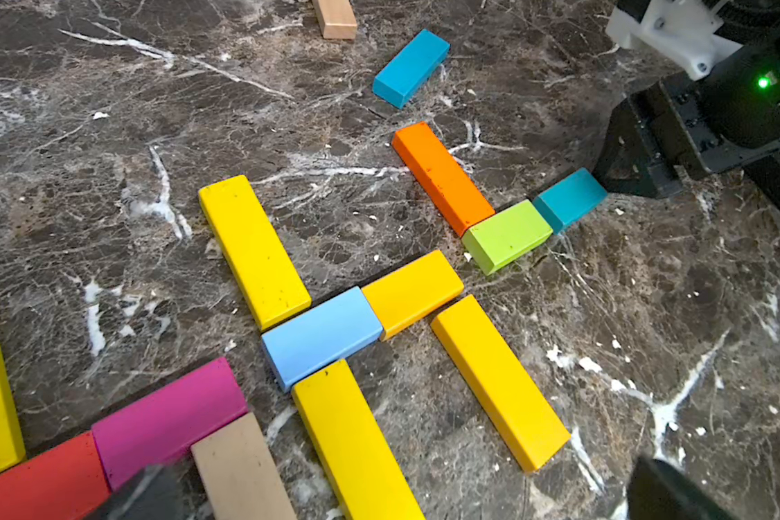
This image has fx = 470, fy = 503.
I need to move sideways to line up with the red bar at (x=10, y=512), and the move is 15.1 cm to the left.
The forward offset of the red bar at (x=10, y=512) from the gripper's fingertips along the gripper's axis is 5.1 cm.
